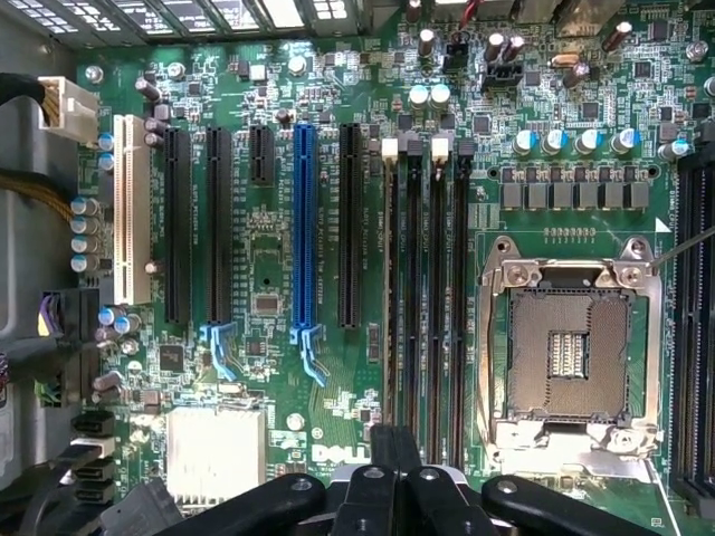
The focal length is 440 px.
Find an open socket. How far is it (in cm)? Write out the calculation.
Pixel: (566, 353)
Edge pixels: (568, 471), (570, 260)
Apparent size = sqrt((570 - 568)^2 + (471 - 260)^2) = 211 px
Physical size ≈ 9.0 cm
Depth = focal length * physical size / apparent size = 440 * 9.0 / 211 = 18.8 cm
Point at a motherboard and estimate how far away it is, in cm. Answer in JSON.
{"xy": [267, 278], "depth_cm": 20.6}
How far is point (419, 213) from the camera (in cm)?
19.5
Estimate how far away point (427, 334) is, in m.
0.197
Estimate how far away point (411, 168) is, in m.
0.187
